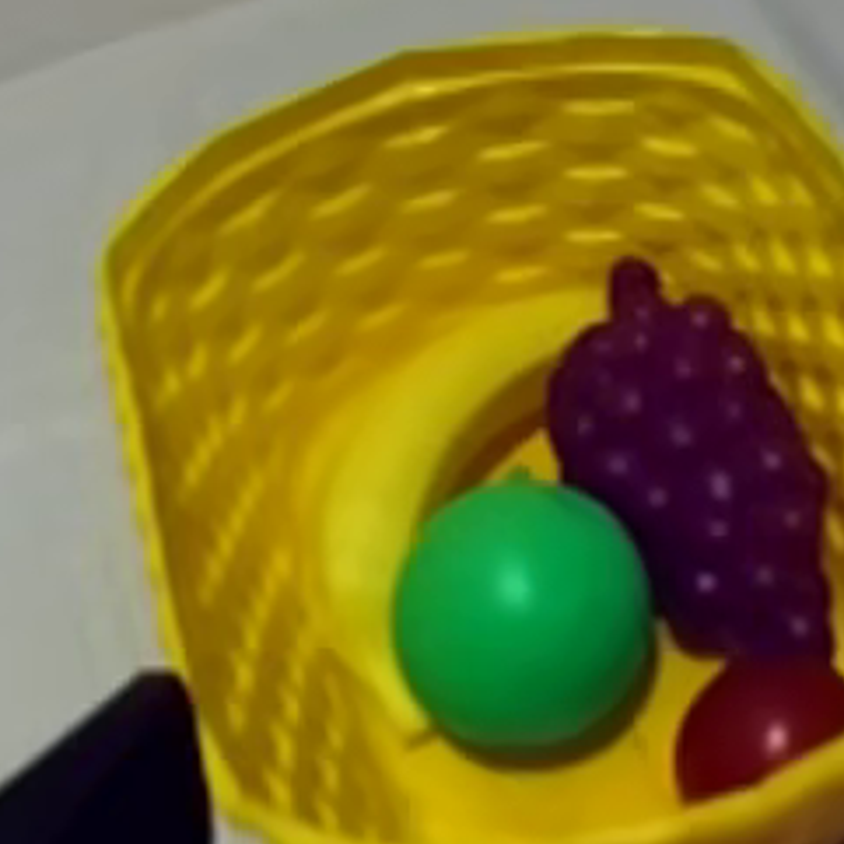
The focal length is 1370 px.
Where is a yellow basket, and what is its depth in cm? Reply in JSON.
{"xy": [278, 274], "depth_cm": 36.6}
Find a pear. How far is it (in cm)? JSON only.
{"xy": [527, 611], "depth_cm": 31.1}
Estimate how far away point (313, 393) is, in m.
0.387
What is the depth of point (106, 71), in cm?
53.7
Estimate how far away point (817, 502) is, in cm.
34.1
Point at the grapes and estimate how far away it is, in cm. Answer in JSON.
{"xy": [695, 471], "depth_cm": 34.3}
